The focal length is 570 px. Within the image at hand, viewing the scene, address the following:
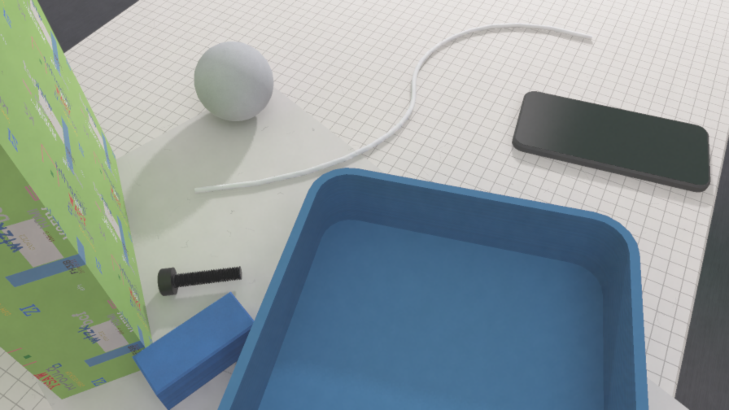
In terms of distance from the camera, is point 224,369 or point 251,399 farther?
point 224,369

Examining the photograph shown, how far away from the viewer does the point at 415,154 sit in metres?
0.479

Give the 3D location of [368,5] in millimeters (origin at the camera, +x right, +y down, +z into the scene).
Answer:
(5, -218, 621)

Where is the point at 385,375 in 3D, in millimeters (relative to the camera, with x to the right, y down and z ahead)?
(13, 106, 356)

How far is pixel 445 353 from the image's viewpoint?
0.364 m

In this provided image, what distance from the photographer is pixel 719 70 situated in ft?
1.794

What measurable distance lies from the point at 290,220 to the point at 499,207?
0.157 m

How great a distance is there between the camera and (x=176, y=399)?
342 millimetres

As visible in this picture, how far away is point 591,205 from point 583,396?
0.519 feet

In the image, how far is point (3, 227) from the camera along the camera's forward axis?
237 millimetres

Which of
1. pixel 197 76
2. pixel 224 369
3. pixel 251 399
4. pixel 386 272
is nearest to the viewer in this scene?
pixel 251 399

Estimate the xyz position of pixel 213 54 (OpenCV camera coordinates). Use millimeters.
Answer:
(-122, -122, 462)

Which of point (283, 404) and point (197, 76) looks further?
point (197, 76)

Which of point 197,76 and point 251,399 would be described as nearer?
point 251,399

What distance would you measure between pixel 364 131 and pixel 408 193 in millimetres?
123

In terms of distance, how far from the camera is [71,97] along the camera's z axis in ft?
1.224

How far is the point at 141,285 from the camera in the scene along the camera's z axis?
0.399 m

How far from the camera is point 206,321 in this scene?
352 mm

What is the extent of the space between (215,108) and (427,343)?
0.845 ft

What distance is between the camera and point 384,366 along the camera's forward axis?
359 mm

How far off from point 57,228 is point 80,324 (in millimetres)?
79

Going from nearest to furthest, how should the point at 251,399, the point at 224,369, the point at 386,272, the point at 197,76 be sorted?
the point at 251,399, the point at 224,369, the point at 386,272, the point at 197,76

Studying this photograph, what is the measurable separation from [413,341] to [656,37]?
1.405 feet
